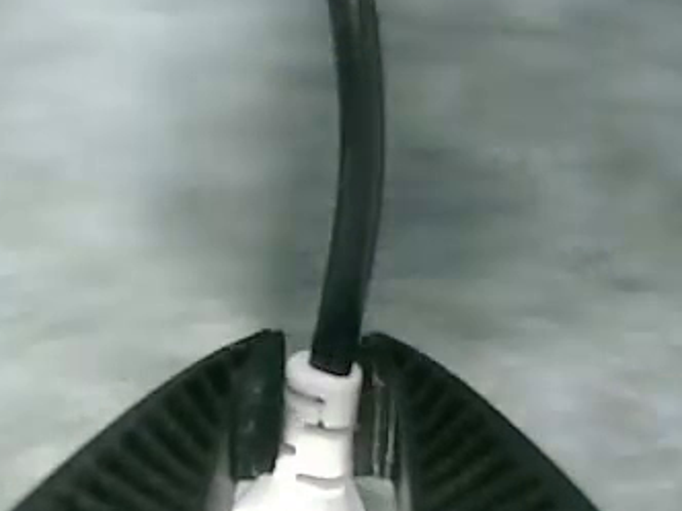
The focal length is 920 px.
So how far away from us is the surface at (224, 460) in this picture in inches?
4.1 inches.

between the surface at (635, 70) and the surface at (473, 378) which is further from camera
The surface at (473, 378).

Camera-to-surface at (537, 140) range in inches?
4.3 inches.

